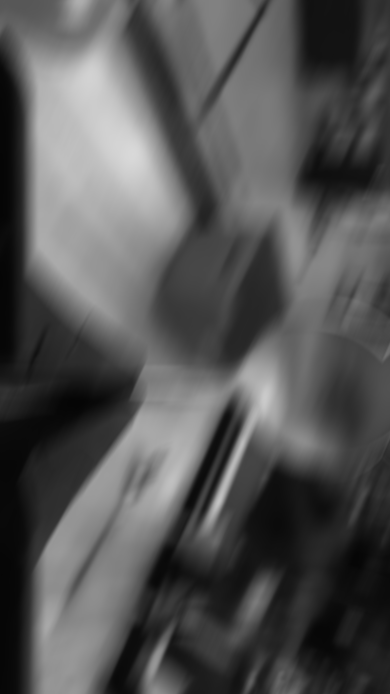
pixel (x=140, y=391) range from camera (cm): 10.4
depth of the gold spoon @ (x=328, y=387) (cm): 11.7
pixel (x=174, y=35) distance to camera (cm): 169.4
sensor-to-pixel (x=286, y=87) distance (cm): 272.7
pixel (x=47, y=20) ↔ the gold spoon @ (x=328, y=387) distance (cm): 20.6
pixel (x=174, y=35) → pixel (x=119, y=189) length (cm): 175.8
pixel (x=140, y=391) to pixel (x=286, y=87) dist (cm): 316.7
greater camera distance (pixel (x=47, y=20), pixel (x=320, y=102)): pixel (x=320, y=102)
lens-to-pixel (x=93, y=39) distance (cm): 18.2
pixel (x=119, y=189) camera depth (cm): 33.5
